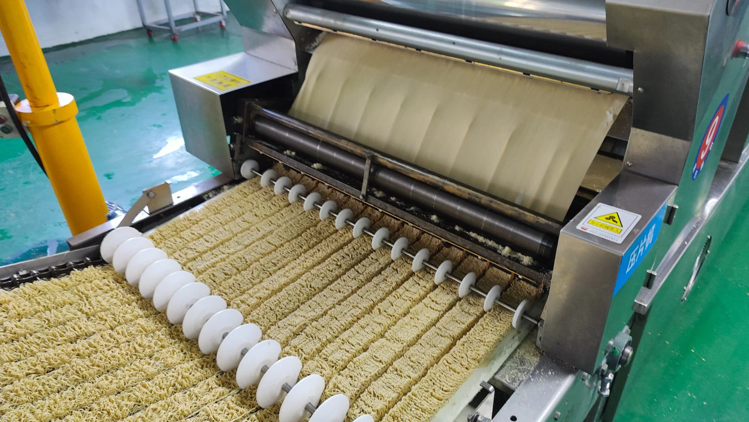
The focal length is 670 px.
Of the metal rod with discs @ column 395, row 247 and the round blue sticker @ column 709, row 137, the object with the longer maximum extent is the metal rod with discs.
Taking its longest dimension, the white plastic disc @ column 278, row 380 measures about 0.11 m.
The longest visible dimension of the folded dough sheet @ column 460, row 118 is 0.68 m.
